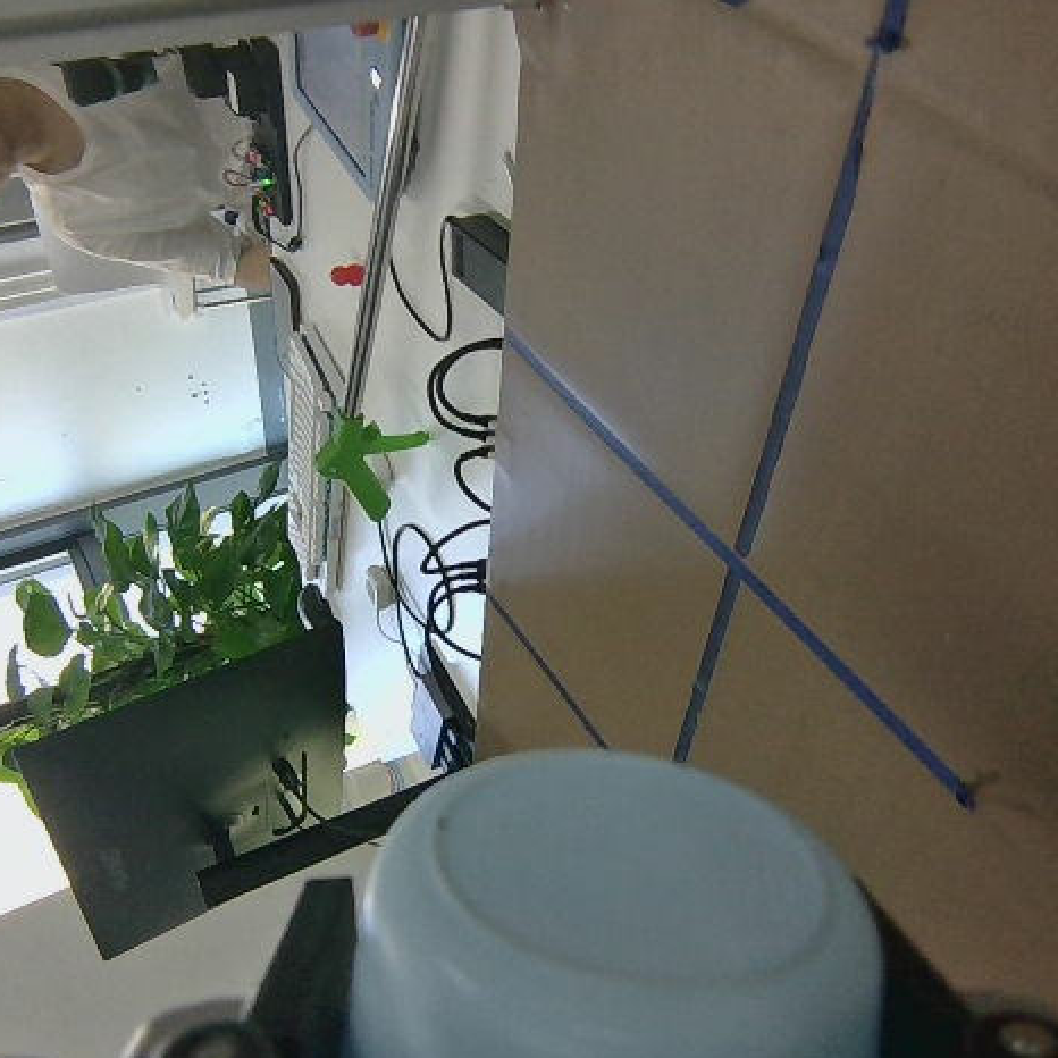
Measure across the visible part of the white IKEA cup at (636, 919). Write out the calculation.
Real size ≈ 5.8 cm
Edge pixels: (359, 919), (872, 919)
Size in pixels = 872 - 359 = 513 px
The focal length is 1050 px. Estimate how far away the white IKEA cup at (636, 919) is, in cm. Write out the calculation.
Depth = focal length × real size / size in pixels = 1050 × 5.8 / 513 = 11.9 cm
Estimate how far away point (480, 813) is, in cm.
12.8
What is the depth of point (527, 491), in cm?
73.3
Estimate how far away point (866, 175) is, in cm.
39.7
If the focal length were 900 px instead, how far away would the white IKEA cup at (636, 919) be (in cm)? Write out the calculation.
Depth = focal length × real size / size in pixels = 900 × 5.8 / 513 = 10.2 cm
